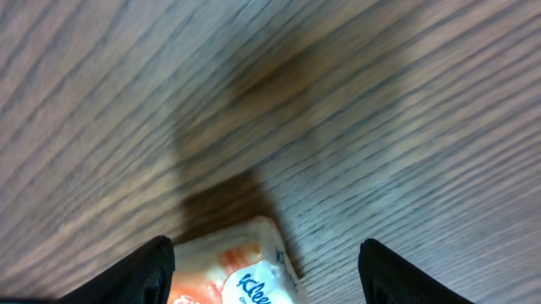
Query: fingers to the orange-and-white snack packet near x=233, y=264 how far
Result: approx. 0.026m
